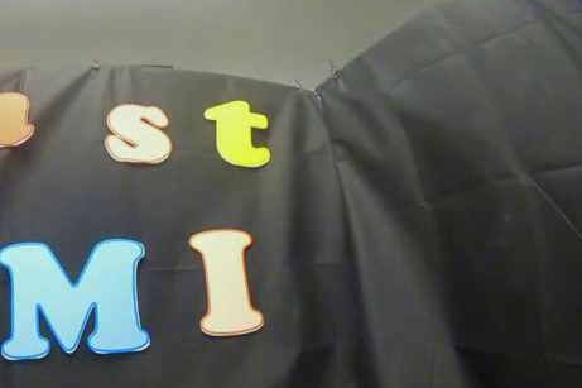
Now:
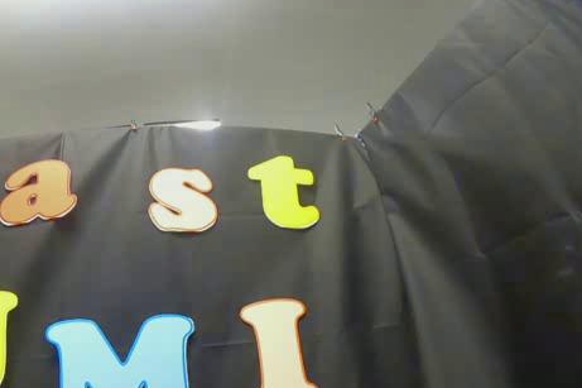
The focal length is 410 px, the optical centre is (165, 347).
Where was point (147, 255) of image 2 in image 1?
[101, 183]
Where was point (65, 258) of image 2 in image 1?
[18, 184]
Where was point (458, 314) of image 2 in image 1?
[402, 256]
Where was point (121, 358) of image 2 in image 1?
[72, 280]
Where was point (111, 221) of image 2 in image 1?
[67, 151]
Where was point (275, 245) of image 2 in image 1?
[227, 180]
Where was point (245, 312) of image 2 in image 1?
[194, 240]
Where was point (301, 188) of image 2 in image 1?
[254, 131]
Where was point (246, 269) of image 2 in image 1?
[198, 201]
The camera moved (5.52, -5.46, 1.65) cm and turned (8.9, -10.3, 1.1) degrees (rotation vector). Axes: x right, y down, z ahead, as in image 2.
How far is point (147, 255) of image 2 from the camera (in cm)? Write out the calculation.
Match in image 1: (101, 183)
Lens distortion: too large to triangulate
Depth ≈ 105.9 cm
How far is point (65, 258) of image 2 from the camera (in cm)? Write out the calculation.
Match in image 1: (18, 184)
Lens distortion: too large to triangulate
Depth ≈ 105.3 cm
